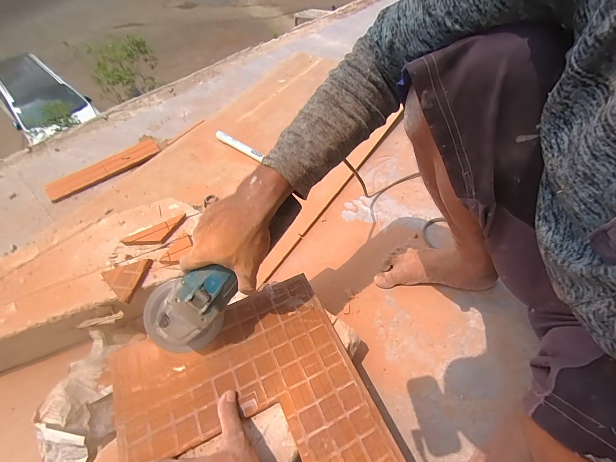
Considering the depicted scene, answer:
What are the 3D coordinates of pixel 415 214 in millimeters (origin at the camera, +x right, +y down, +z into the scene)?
(256, -40, 710)

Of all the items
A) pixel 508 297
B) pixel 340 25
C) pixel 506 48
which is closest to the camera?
pixel 506 48

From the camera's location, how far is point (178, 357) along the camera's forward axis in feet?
1.369

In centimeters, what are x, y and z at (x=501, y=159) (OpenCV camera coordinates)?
(17.2, -6.4, 26.3)

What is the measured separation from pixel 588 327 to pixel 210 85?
4.277 feet

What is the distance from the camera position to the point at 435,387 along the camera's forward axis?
48.7 centimetres

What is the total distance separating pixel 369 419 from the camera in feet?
1.208

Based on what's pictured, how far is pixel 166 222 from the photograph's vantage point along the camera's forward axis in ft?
1.850

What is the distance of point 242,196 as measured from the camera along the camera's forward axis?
1.059 ft

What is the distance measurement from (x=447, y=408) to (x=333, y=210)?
44.9cm

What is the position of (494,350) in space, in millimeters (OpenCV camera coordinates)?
(325, 209, 519)

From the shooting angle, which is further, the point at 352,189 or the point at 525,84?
the point at 352,189

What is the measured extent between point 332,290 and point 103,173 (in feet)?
2.381

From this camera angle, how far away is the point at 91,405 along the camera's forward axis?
0.411 metres

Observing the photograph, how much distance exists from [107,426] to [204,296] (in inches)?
10.12

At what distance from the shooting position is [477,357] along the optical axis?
51.2 centimetres

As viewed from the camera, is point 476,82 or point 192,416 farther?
point 192,416

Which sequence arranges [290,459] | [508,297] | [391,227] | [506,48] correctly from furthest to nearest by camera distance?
[391,227]
[508,297]
[290,459]
[506,48]

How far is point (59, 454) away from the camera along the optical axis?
0.355m

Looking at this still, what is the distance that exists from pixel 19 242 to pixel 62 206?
12.3 cm

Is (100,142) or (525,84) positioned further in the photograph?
(100,142)

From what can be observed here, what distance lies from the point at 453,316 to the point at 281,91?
0.906 metres

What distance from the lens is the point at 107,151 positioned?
92.7 centimetres
